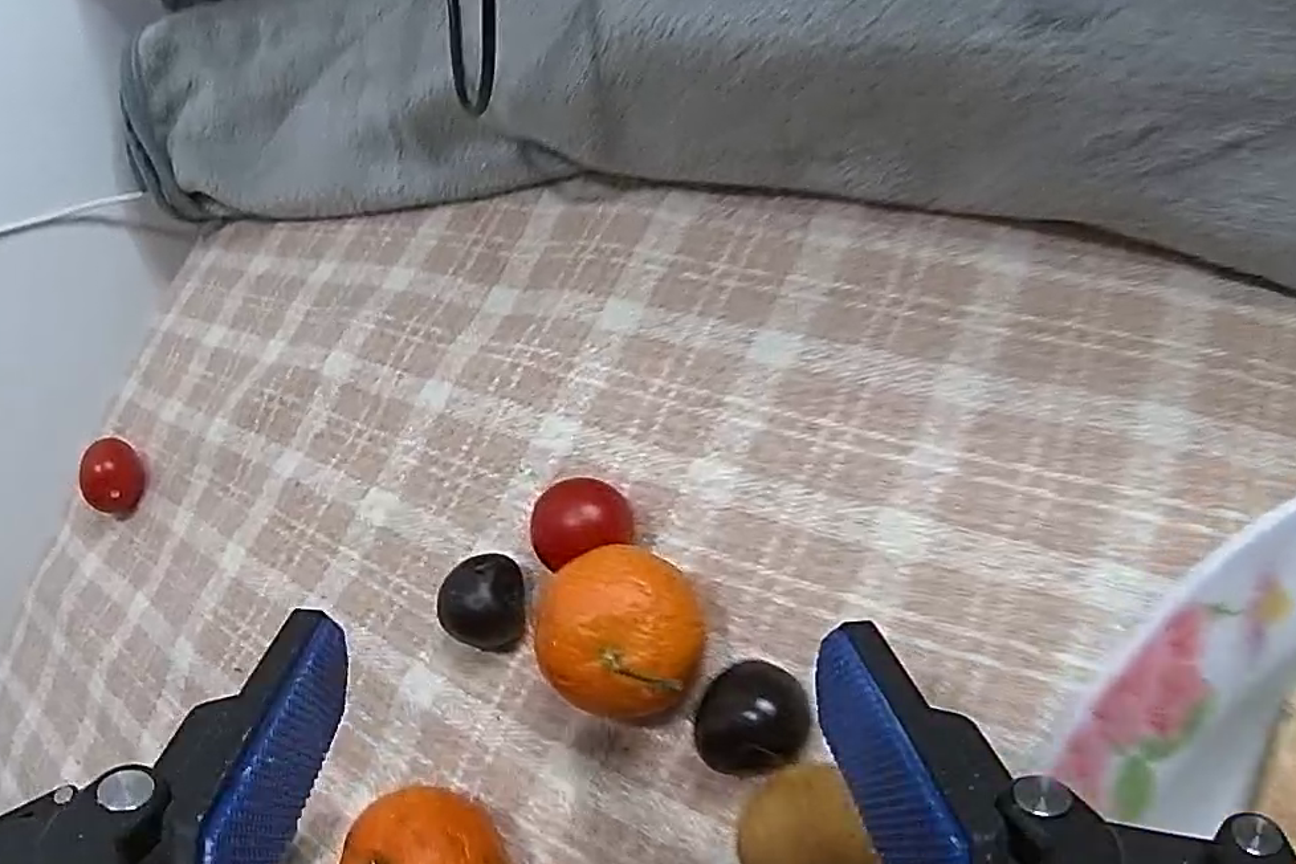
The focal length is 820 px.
[request] Could a parallel gripper set to 50 millimeters close around the orange fruit at x=620, y=624? True or false?
[reply] True.
[request] what depth is the orange fruit at x=620, y=624 at
[reply] Depth: 160 millimeters.
[request] What is the distance between the orange fruit at x=620, y=624 and the grey blanket at x=1144, y=15, measured point to point?
[reply] Close to 172 millimeters.
[request] Work out how far the grey blanket at x=1144, y=15 is from the camera's viewpoint.
[reply] Around 126 millimeters.
